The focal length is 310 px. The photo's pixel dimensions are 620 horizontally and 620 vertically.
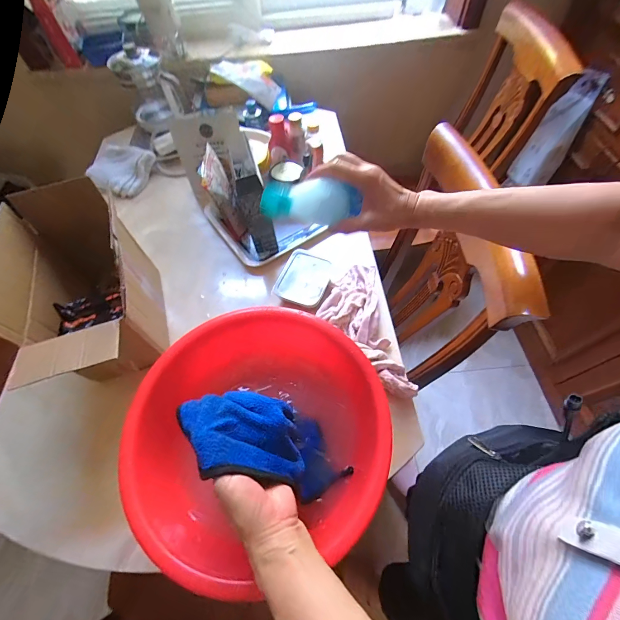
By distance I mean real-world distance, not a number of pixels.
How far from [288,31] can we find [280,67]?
14.6 cm

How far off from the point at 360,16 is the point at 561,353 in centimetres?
152.5

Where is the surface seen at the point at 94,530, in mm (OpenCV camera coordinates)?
(-354, 362, 517)

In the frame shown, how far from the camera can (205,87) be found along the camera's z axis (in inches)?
39.91

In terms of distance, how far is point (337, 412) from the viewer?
555 mm

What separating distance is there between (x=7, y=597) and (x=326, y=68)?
225.2 cm

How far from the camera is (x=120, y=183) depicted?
95.9 centimetres

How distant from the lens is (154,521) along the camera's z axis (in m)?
0.408

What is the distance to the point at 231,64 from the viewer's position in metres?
1.022

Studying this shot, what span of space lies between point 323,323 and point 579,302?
1094 mm

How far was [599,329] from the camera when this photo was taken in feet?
3.497

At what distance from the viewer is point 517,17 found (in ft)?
3.505

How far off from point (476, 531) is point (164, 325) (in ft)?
2.012

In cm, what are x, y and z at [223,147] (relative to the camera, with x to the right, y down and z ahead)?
(-22.3, -42.1, 81.4)

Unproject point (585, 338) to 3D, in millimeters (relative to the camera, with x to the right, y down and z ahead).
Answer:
(987, 103, 1126)

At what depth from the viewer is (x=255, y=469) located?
331mm

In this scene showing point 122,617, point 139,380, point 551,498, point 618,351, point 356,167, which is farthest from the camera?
point 618,351

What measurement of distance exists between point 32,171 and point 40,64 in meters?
0.402

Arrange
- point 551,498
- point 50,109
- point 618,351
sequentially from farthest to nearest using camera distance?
point 50,109 → point 618,351 → point 551,498

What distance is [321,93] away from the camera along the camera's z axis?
1.361 meters

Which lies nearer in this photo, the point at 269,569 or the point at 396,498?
the point at 269,569

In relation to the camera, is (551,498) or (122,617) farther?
(122,617)
